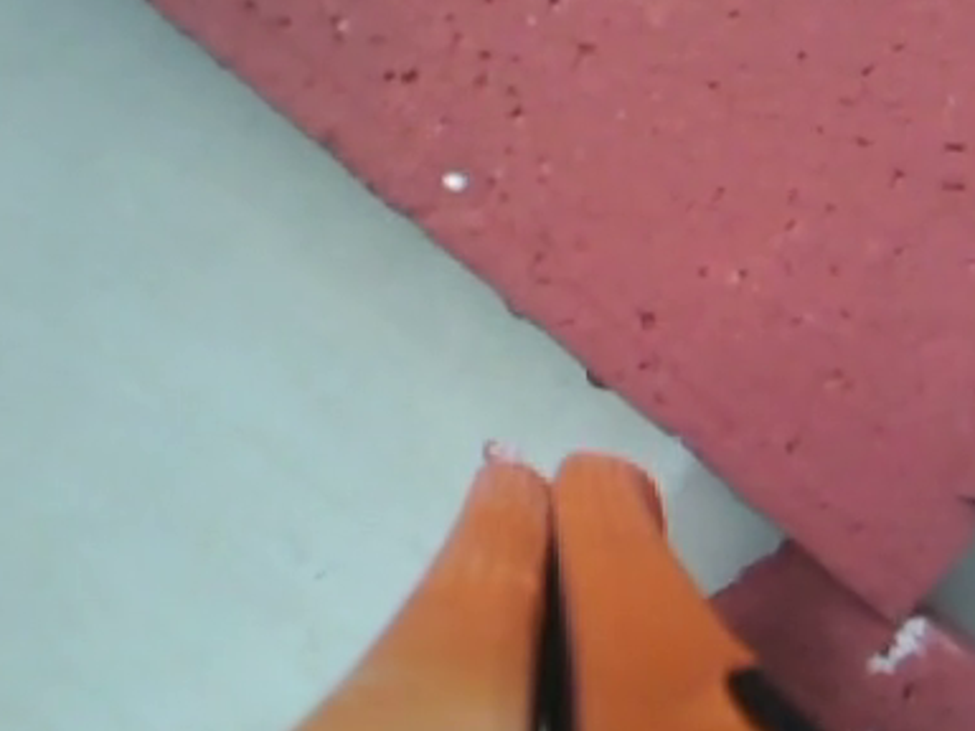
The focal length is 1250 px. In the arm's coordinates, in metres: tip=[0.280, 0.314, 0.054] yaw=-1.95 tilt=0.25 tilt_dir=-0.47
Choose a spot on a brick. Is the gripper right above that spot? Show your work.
Brick: at (821, 46)
Spot straight below the gripper: (540, 391)
Offset right in the picture ≈ 0.028 m
Offset up in the picture ≈ 0.050 m
Picture right, in the arm's axes = (cos(yaw), sin(yaw)) = (cos(-1.95), sin(-1.95)) = (-0.370, -0.929)
Picture up, in the arm's axes = (-sin(yaw), cos(yaw)) = (0.929, -0.370)
Move = offset right × picture right + offset up × picture up = 0.028 × (-0.370, -0.929) + 0.050 × (0.929, -0.370) = (0.036, -0.045) m
New position = tip + move = (0.280, 0.314) + (0.036, -0.045) = (0.316, 0.269) m
Length of the move = √(0.036² + (-0.045)²) = 0.058 m
Lined up (within 0.02 m)? 0.058 ≥ 0.02, so no
